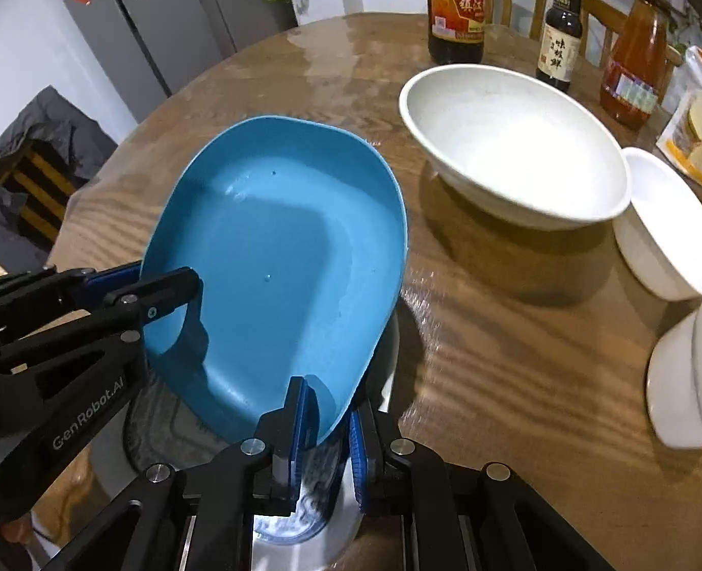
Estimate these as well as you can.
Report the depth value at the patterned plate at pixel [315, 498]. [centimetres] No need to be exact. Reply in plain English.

In this image, the depth of the patterned plate at pixel [315, 498] is roughly 11 centimetres.

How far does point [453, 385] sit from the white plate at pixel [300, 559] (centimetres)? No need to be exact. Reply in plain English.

Straight-line distance, the white plate at pixel [300, 559] to point [453, 385]: 11 centimetres.

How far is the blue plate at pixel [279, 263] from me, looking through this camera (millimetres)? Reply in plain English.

Relative to the camera, the blue plate at pixel [279, 263] sits at a depth of 141 millimetres.

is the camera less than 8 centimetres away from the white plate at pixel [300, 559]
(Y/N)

N

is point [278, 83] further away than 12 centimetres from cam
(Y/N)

Y

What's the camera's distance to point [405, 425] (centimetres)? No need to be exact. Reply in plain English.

Point [405, 425] has a depth from the camera of 13 centimetres.

